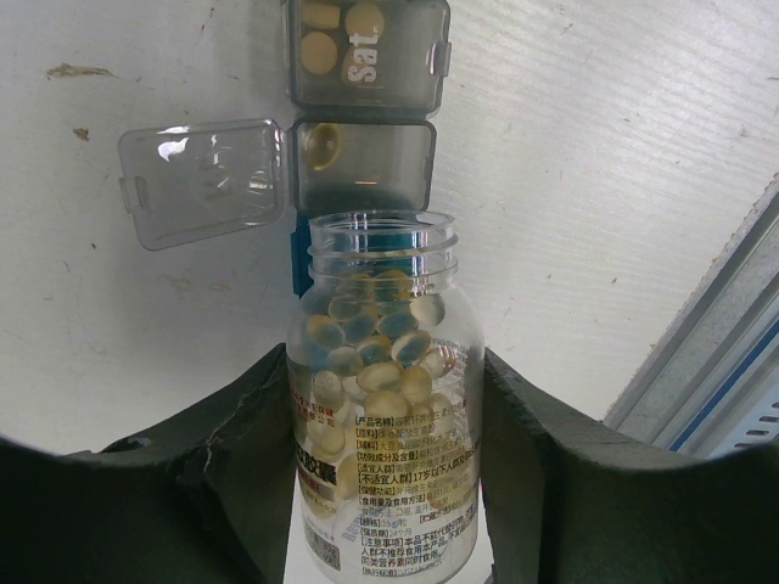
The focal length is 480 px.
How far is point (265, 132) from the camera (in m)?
0.119
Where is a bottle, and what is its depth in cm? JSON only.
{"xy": [385, 343], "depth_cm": 10.1}
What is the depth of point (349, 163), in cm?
13.0
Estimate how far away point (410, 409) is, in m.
0.102
